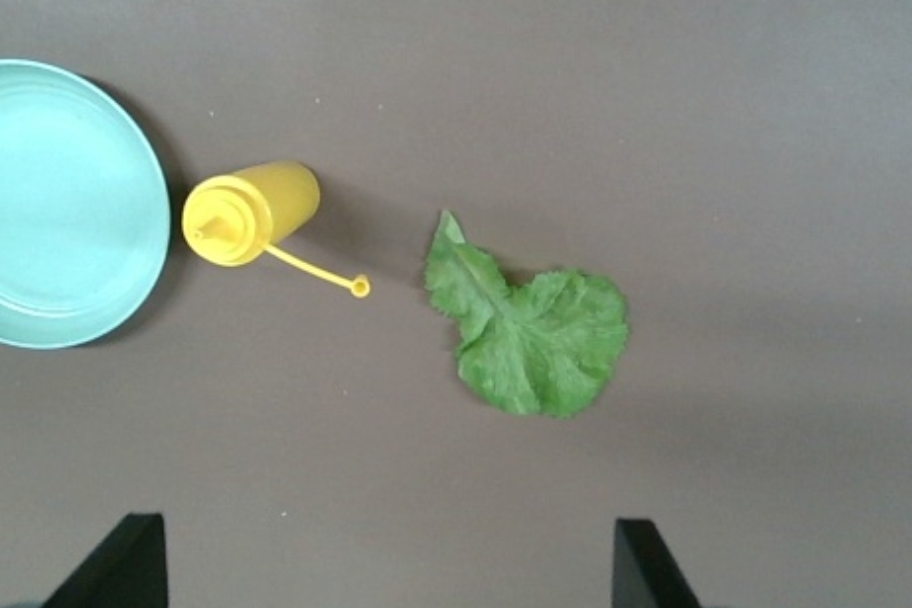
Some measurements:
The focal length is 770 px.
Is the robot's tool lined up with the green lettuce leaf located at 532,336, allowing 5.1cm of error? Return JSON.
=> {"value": false}
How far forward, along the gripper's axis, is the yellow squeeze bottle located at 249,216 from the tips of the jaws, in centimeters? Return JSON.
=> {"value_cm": 23.3}
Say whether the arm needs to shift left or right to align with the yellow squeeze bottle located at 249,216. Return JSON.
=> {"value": "left"}
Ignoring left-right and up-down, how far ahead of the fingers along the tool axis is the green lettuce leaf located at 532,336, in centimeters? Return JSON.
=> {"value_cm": 37.3}
